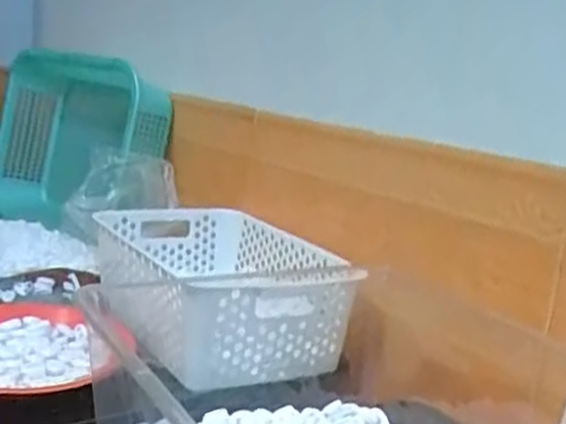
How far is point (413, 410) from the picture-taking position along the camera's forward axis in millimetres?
655

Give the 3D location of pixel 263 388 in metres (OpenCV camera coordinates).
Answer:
(-0.019, 0.174, 0.716)

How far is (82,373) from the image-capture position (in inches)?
25.44

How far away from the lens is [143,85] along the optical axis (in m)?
1.17

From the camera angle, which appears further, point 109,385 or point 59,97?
point 59,97

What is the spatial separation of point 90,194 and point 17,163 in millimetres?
1435

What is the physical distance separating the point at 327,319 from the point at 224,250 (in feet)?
0.87

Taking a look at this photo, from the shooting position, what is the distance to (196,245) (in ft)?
3.11

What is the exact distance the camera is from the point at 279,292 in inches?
27.29

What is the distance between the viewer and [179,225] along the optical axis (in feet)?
3.04

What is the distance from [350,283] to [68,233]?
1.528 feet

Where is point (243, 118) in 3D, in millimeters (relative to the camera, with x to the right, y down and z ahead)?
(-53, -126, 983)

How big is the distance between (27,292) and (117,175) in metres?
0.22

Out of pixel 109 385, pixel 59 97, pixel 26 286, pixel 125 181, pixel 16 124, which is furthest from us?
pixel 16 124

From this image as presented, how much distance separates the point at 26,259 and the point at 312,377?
16.96 inches

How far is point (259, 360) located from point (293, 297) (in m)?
0.07

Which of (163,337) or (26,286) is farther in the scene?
(26,286)

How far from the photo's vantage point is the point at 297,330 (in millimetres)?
714

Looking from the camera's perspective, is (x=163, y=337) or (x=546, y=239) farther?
(x=163, y=337)

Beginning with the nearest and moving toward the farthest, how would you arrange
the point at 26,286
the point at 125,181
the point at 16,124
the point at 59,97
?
the point at 26,286 < the point at 125,181 < the point at 59,97 < the point at 16,124

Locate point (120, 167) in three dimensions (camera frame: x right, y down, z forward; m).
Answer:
(-0.222, -0.061, 0.990)

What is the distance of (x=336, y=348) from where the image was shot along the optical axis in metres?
0.75

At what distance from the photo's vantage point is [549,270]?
640mm
